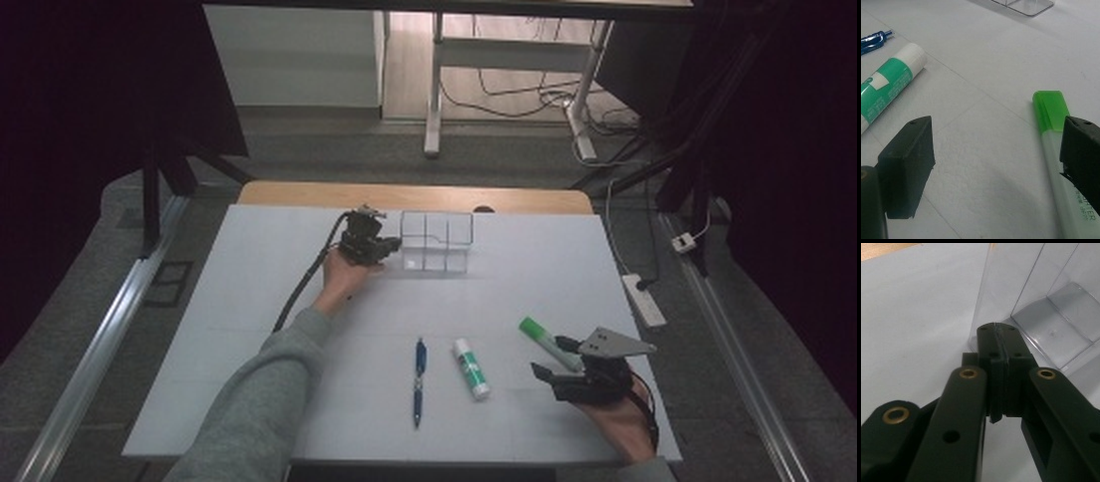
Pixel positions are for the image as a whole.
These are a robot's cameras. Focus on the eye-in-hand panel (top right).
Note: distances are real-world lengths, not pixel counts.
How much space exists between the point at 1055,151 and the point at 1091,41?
0.169m

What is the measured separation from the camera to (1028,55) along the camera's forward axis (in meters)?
0.228

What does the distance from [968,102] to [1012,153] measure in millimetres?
59

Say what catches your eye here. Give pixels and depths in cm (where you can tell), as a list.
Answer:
- glue stick (874, 92): 15.9 cm
- green highlighter (1060, 164)

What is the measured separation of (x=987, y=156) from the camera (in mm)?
154

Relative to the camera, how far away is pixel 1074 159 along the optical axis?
0.089m

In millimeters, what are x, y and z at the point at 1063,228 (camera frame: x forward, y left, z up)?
(120, -46, -61)

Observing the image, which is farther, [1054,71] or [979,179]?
[1054,71]

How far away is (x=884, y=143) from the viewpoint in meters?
0.159

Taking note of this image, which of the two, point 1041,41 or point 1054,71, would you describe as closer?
point 1054,71

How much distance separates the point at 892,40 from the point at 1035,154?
20.1 centimetres

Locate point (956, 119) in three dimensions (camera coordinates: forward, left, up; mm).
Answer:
(173, 20, 0)

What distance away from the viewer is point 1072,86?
0.200 metres

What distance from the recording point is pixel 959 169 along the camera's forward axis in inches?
5.81

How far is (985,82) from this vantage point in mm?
201

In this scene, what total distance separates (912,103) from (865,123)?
4.3 centimetres

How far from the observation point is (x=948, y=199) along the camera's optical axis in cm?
13.5

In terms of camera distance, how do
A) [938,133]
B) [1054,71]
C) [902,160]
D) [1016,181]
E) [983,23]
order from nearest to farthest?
[902,160] → [1016,181] → [938,133] → [1054,71] → [983,23]
